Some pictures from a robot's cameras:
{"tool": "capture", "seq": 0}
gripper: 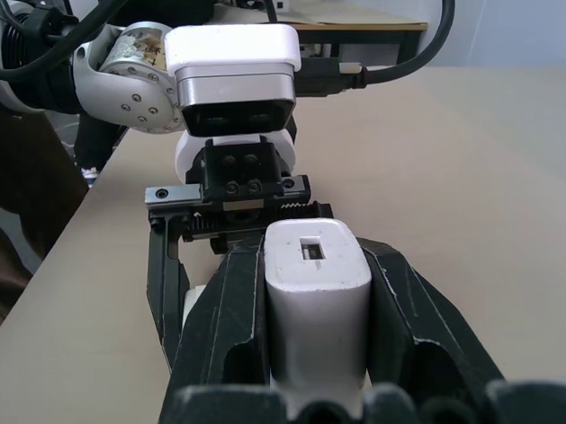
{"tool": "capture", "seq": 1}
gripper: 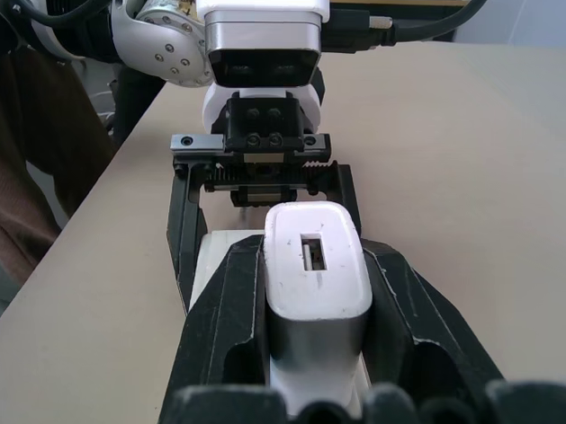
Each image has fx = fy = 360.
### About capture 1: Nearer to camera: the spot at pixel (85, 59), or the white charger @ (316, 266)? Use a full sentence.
Checking the spot at pixel (85, 59) against the white charger @ (316, 266), the one with less depth is the white charger @ (316, 266).

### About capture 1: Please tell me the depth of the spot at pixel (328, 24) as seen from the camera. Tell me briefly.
The spot at pixel (328, 24) sits 13.7 cm from the camera.

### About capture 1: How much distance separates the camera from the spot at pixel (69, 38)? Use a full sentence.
Along the camera's viewing axis, the spot at pixel (69, 38) is 23.2 cm out.

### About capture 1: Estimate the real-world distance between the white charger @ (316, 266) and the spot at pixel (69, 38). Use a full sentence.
The white charger @ (316, 266) and the spot at pixel (69, 38) are 24.9 cm apart.

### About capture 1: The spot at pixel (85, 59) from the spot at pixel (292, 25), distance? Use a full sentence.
The distance of the spot at pixel (85, 59) from the spot at pixel (292, 25) is about 20.0 cm.

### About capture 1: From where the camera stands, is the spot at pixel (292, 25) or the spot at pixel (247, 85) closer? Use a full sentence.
Looking at the spot at pixel (292, 25) and the spot at pixel (247, 85), what sits nearer the lens is the spot at pixel (292, 25).

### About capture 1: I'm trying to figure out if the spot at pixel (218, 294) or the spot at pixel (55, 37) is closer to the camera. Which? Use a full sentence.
The nearer to the camera, of the spot at pixel (218, 294) and the spot at pixel (55, 37), is the spot at pixel (218, 294).

